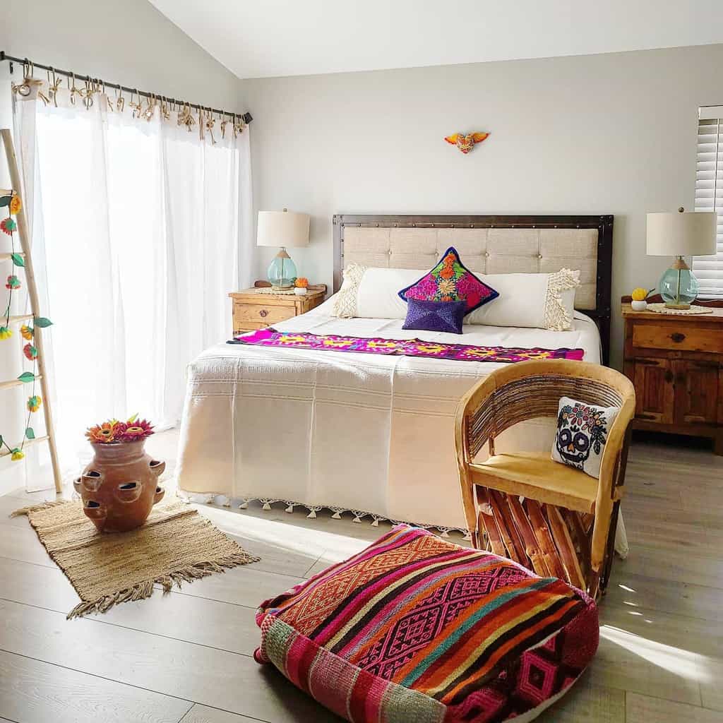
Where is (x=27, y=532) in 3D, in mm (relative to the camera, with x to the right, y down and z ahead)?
(-1375, 706, 3104)

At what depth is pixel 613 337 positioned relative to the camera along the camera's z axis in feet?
15.7

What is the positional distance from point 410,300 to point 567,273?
97 centimetres

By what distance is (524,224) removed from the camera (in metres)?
4.79

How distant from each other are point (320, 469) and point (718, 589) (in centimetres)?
159

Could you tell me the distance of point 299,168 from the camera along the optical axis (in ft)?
17.7

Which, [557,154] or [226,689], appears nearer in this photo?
[226,689]

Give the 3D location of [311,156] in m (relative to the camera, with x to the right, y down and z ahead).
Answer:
(-0.36, -1.45, 5.34)

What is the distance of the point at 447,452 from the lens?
305cm

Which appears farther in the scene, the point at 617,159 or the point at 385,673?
the point at 617,159

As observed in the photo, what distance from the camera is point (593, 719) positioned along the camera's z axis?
195 cm

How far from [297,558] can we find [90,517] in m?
0.89

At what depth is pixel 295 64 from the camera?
514 cm

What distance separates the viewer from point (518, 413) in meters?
2.89

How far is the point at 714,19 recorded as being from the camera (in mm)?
4121

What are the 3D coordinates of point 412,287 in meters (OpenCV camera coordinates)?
(0.30, -0.43, 4.35)

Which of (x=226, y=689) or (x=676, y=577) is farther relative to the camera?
(x=676, y=577)

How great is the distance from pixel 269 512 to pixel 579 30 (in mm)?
3224

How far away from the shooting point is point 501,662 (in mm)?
1921

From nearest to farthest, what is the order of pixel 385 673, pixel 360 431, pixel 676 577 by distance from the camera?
pixel 385 673
pixel 676 577
pixel 360 431

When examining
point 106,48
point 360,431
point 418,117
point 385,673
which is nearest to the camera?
point 385,673

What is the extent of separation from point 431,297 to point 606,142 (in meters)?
1.52

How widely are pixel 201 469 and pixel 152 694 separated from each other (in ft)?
4.73
